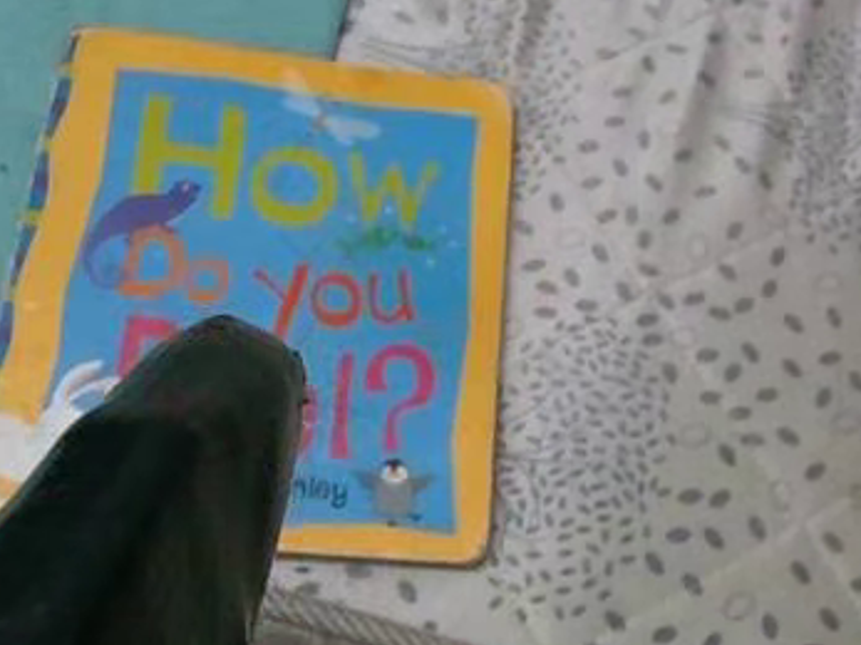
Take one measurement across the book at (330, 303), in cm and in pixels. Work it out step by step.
Physical size: about 17.3 cm
Edge pixels: (9, 275), (504, 319)
Apparent size = sqrt((504 - 9)^2 + (319 - 275)^2) = 497 px
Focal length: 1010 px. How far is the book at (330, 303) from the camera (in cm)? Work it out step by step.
Distance = focal length * physical size / apparent size = 1010 * 17.3 / 497 = 35.2 cm
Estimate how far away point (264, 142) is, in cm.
38.2
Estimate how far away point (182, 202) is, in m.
0.368
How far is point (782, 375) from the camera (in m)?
0.384
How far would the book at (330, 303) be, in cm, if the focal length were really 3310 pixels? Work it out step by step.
Distance = focal length * physical size / apparent size = 3310 * 17.3 / 497 = 115.2 cm
